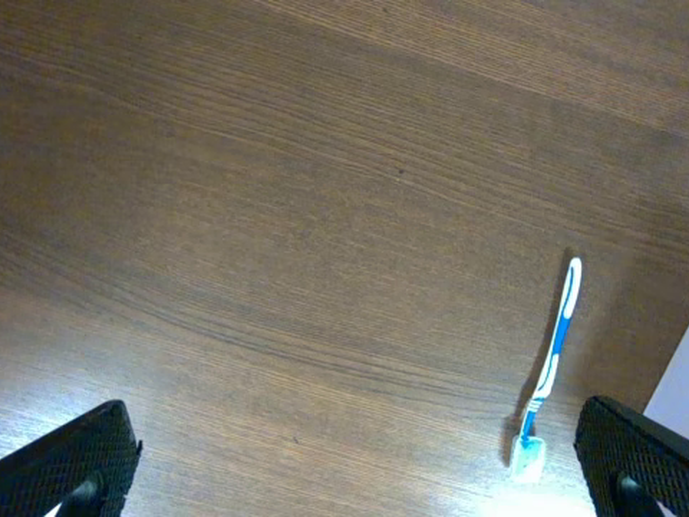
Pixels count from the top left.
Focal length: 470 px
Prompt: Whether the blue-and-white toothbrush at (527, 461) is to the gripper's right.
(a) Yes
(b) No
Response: a

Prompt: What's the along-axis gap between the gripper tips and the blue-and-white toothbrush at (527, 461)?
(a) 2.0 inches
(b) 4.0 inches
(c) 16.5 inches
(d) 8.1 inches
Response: d

